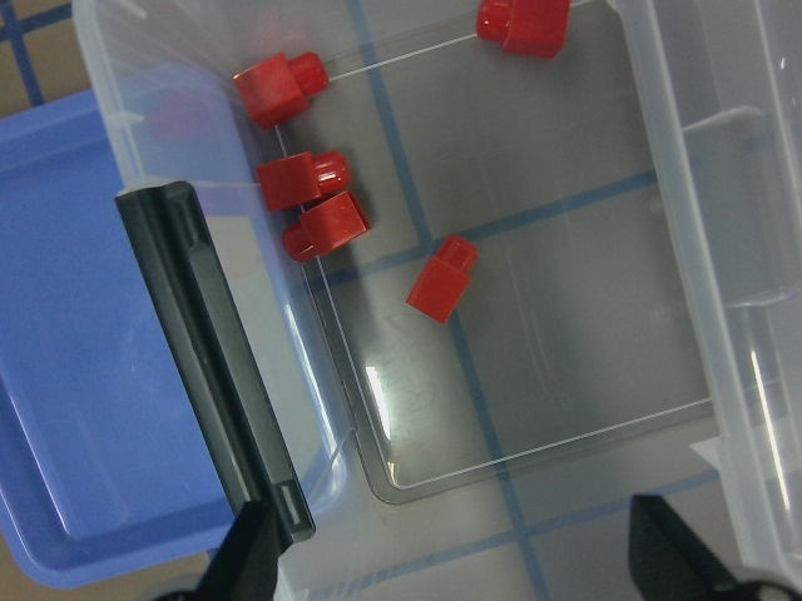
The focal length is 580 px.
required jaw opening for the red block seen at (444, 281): 1.2 inches
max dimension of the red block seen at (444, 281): 2.2 inches
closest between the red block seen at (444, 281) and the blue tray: The red block
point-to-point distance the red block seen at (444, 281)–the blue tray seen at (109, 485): 12.2 inches
